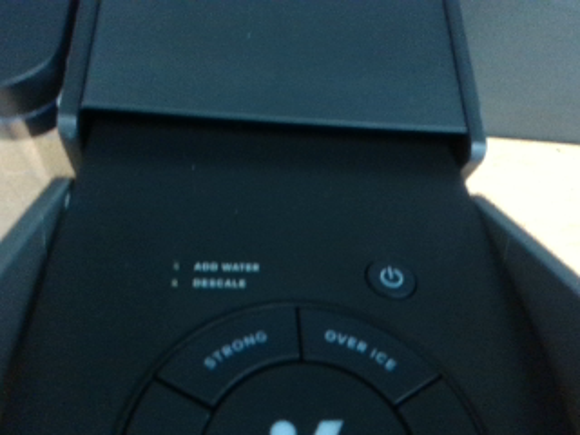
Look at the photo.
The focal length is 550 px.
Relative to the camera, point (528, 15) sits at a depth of 40.0 cm.
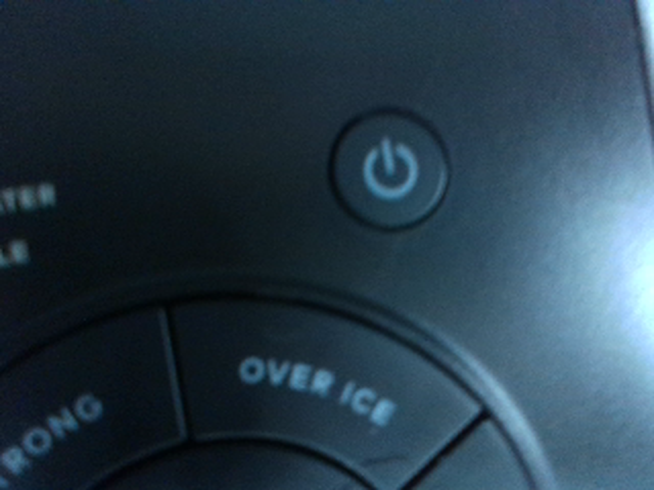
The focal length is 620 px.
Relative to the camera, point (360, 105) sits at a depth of 6.3 cm.
